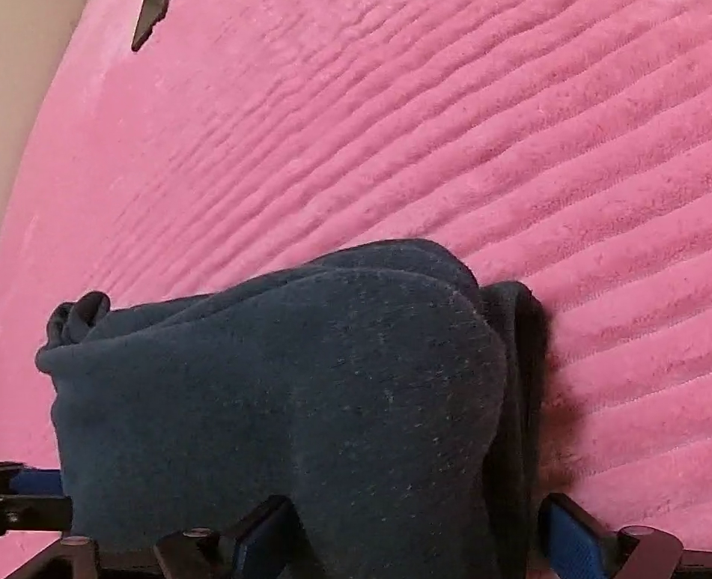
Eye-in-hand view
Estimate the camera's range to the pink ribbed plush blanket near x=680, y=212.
Roughly 144 millimeters from the viewpoint.
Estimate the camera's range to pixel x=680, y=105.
Roughly 152 millimeters from the viewpoint.
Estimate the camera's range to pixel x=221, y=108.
Roughly 372 millimeters from the viewpoint.
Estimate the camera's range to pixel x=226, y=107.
Roughly 368 millimeters from the viewpoint.
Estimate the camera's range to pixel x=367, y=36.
Roughly 279 millimeters from the viewpoint.
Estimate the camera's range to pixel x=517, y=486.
Roughly 137 millimeters from the viewpoint.
